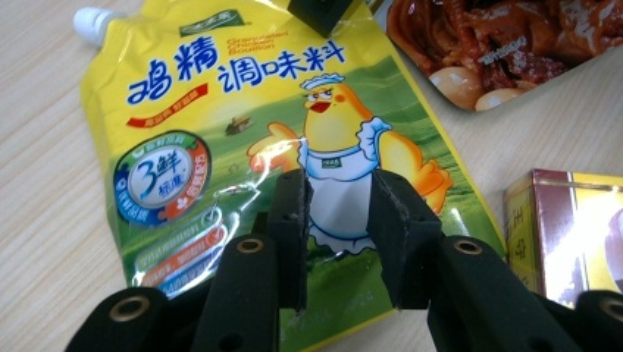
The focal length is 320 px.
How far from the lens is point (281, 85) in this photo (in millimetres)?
135

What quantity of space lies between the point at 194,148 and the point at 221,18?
0.255 feet

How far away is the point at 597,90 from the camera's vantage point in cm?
14.0

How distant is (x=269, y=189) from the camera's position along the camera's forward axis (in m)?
0.114

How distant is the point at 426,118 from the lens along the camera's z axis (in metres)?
0.131

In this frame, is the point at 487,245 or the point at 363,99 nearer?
the point at 487,245

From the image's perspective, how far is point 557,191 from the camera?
0.339ft

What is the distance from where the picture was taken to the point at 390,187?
0.085 metres

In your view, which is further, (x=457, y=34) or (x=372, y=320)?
(x=457, y=34)

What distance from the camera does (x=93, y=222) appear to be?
0.143 meters

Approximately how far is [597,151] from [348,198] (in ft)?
0.351

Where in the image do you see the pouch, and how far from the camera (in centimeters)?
(243, 96), 13.4 centimeters

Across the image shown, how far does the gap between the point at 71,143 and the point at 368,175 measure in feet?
0.493

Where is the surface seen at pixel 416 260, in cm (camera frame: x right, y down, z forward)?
(2.3, 1.9, 7.1)

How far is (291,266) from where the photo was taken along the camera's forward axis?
7.3 centimetres

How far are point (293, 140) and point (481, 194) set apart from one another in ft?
0.243

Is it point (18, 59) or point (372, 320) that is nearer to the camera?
point (372, 320)

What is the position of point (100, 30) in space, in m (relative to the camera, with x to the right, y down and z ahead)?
(-0.115, -0.080, 0.172)
